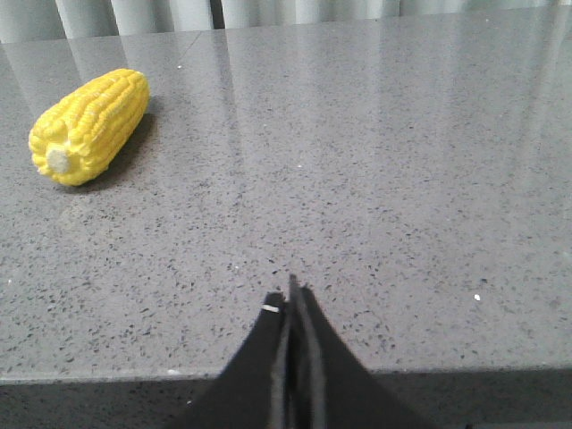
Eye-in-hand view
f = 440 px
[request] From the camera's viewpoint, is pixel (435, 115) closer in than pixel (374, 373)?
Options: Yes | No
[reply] No
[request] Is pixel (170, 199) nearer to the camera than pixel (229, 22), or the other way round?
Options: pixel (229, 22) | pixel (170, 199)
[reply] pixel (170, 199)
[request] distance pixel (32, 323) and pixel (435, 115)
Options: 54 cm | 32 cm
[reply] 32 cm
